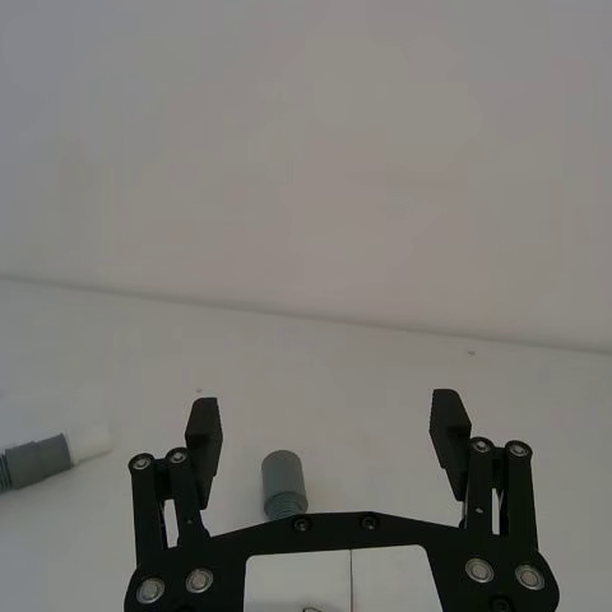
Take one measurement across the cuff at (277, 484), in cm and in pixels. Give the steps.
True size: about 2.7 cm
Opposite edges: (262, 487), (304, 481)
Size in pixels = sqrt((304 - 262)^2 + (487 - 481)^2) = 42 px
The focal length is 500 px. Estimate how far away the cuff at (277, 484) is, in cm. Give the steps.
Distance = focal length * true size / size in pixels = 500 * 2.7 / 42 = 32.1 cm
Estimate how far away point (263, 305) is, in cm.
58.1
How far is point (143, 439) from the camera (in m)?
0.375
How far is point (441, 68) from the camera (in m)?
0.434
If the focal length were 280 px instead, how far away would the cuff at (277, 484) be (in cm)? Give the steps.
Distance = focal length * true size / size in pixels = 280 * 2.7 / 42 = 18.0 cm
